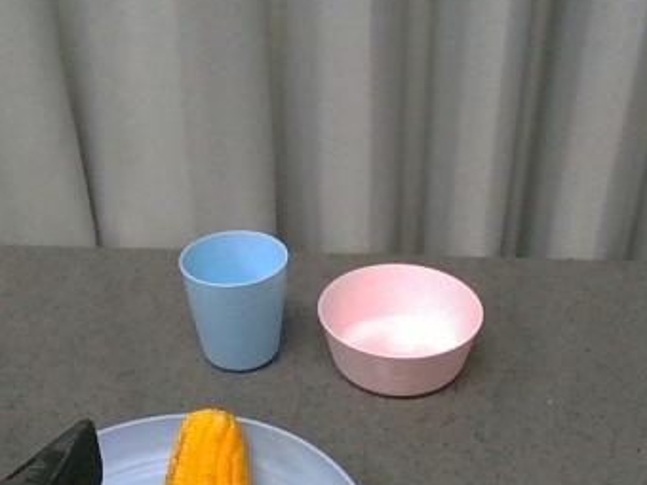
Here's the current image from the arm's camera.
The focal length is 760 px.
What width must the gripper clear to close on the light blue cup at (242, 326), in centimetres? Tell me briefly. The real-world width of the light blue cup at (242, 326) is close to 6.7 centimetres.
